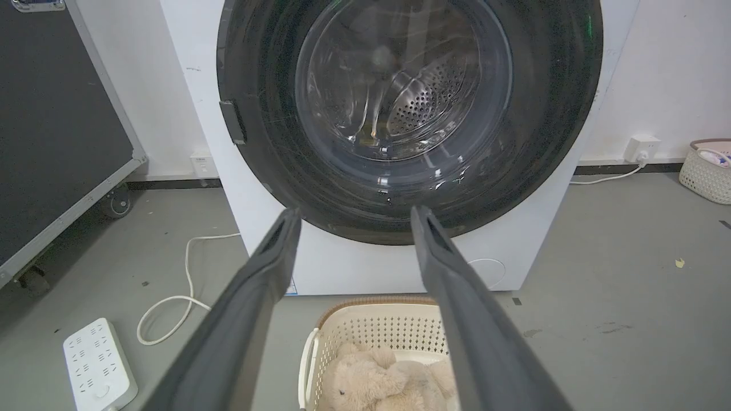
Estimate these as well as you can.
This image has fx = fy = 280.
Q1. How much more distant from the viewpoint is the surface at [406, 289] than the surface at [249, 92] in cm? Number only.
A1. 27.1

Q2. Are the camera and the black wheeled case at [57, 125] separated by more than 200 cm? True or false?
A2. False

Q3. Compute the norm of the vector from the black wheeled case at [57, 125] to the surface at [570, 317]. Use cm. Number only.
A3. 141.1

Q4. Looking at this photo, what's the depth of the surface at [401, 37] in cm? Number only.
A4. 37.5

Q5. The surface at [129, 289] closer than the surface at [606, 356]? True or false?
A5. False

